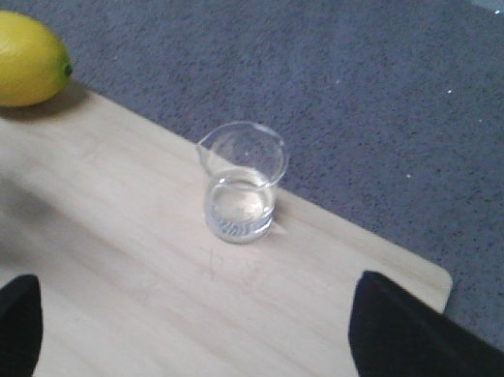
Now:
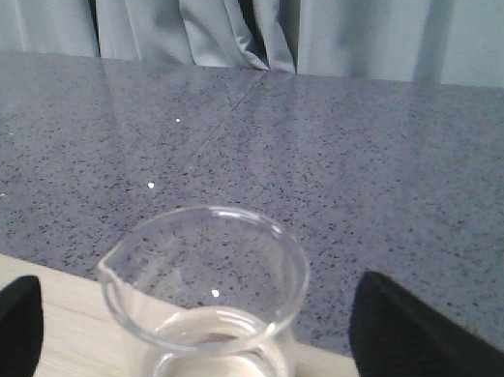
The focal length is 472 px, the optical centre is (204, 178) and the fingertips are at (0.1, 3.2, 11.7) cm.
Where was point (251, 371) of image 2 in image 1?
[256, 199]
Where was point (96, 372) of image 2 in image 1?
[180, 186]
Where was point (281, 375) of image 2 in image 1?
[269, 202]
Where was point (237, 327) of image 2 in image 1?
[253, 179]
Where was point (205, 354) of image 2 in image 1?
[236, 192]
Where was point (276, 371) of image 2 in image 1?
[267, 200]
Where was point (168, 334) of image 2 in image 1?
[222, 175]
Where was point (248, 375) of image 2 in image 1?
[254, 200]
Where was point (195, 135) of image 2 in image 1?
[255, 25]
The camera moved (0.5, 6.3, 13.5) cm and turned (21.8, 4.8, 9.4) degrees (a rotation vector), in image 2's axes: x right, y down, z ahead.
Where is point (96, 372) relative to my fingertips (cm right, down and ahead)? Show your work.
In image 1: (180, 186)
Lens distortion: small
Without the rotation = (180, 186) rotated by (-21.8, -4.8, -9.4) degrees = (154, 384)
Shift in x = 154 - 96 = 58 px
Pixels from centre = 154 - 204 = -50 px
Depth = (focal length · move right - pixels from centre · move ahead) / shift = (472 · 0.5 - (-50) · 13.5) / 58 = (236 - (-675)) / 58 = 911 / 58 = 15.7 cm
Right of the camera = (x - centre x) · depth / focal length = (96 - 204) · 15.7 / 472 = -3.6 cm
Down from the camera = (y - centre y) · depth / focal length = (372 - 178) · 15.7 / 472 = 6.5 cm
Offset = (right, down, depth) - fingertips = (-3.6, 6.5, 15.7) - (0.1, 3.2, 11.7) = (-3.7, 3.3, 4.0) cm
Between the fingers? no
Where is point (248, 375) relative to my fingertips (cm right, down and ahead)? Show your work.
In image 1: (254, 200)
Lens distortion: small
Without the rotation = (254, 200) rotated by (-21.8, -4.8, -9.4) degrees = (236, 385)
Shift in x = 236 - 248 = -12 px
Pixels from centre = 236 - 204 = 32 px
Depth = (focal length · move right - pixels from centre · move ahead) / shift = (472 · 0.5 - 32 · 13.5) / (-12) = (236 - 432) / (-12) = -196 / (-12) = 16.3 cm
Right of the camera = (x - centre x) · depth / focal length = (248 - 204) · 16.3 / 472 = 1.5 cm
Down from the camera = (y - centre y) · depth / focal length = (375 - 178) · 16.3 / 472 = 6.8 cm
Offset = (right, down, depth) - fingertips = (1.5, 6.8, 16.3) - (0.1, 3.2, 11.7) = (1.4, 3.6, 4.6) cm
Between the fingers? no
